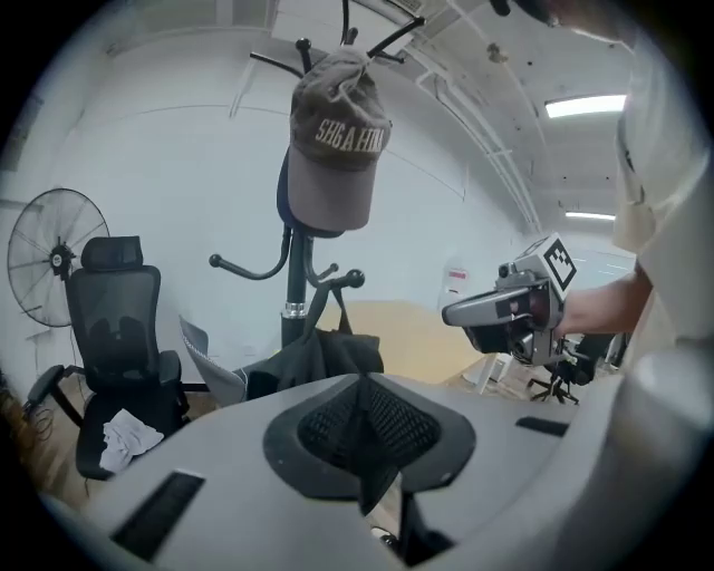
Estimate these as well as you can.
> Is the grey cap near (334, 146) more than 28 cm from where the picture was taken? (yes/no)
no
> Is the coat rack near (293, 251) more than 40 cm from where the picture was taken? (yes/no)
no
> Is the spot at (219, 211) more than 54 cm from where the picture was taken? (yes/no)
yes
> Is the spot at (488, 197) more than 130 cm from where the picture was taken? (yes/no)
yes
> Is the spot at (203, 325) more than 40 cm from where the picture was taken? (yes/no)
yes
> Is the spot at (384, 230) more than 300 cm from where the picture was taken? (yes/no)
no
